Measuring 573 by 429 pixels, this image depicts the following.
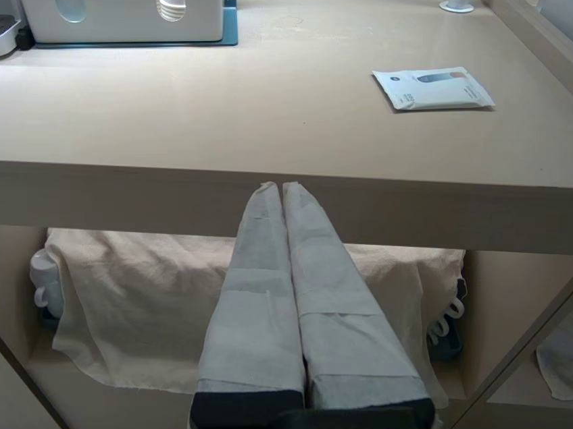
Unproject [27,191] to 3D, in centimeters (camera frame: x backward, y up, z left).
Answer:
(-44.8, 2.5, 27.9)

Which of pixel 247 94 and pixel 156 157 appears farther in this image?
pixel 247 94

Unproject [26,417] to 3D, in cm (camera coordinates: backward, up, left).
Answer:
(-88.9, -44.0, 56.2)

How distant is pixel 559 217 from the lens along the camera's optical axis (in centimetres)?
47.8

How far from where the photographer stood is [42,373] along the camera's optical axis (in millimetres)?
783

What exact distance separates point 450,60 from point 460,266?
339 mm

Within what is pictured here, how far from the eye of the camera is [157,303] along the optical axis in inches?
30.22

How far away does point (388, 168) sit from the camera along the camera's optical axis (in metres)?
0.450

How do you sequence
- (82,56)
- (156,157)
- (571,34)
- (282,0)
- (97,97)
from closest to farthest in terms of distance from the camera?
1. (156,157)
2. (97,97)
3. (82,56)
4. (571,34)
5. (282,0)

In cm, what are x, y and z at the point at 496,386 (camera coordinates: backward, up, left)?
(-76.6, -28.9, -34.9)

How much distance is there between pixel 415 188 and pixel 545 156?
151mm

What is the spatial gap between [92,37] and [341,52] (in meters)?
0.360

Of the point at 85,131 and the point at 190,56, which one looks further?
the point at 190,56

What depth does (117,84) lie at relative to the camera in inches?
21.49

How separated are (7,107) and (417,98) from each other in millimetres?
489

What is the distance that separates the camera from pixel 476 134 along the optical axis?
50.5 centimetres

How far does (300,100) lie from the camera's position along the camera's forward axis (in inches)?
21.26

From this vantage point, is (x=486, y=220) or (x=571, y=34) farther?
(x=571, y=34)

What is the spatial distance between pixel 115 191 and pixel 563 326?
2.673 feet

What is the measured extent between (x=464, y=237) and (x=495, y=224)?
0.107ft

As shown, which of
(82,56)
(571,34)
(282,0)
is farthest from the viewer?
(282,0)

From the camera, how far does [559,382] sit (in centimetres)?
83.9

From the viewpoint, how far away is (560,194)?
454 millimetres
